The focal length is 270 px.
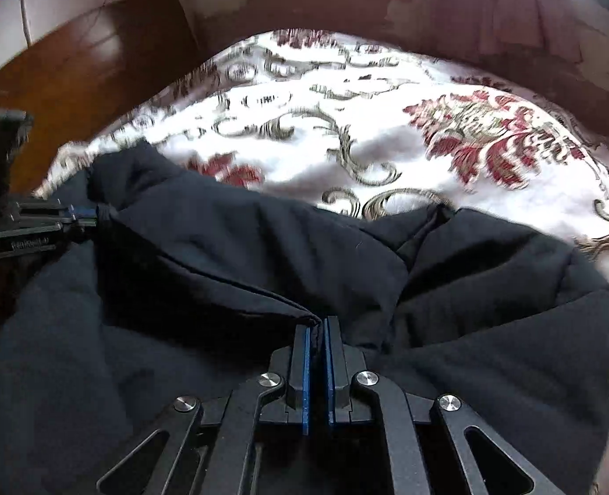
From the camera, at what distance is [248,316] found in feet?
0.411

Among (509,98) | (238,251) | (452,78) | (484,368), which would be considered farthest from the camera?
(452,78)

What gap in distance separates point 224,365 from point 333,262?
79mm

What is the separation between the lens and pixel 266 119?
32.0cm

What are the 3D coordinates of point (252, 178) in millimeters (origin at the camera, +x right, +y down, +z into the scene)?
(-51, -68, 258)

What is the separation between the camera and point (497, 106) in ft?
0.745

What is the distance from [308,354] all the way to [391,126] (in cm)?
25.7

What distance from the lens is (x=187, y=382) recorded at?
0.118 meters

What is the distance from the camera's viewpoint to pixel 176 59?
3.094ft

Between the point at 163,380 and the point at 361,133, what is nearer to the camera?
the point at 163,380

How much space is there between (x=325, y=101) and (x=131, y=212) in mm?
280

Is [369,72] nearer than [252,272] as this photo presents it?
No

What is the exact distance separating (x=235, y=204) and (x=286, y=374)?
11.4 centimetres

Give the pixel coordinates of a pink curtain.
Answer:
[486,6]

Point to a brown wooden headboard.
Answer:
(88, 60)

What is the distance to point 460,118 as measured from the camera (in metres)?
0.237

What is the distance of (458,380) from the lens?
0.307 feet

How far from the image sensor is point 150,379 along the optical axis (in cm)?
11.6

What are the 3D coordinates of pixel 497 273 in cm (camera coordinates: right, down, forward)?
(10.5, 1.3, 12.2)
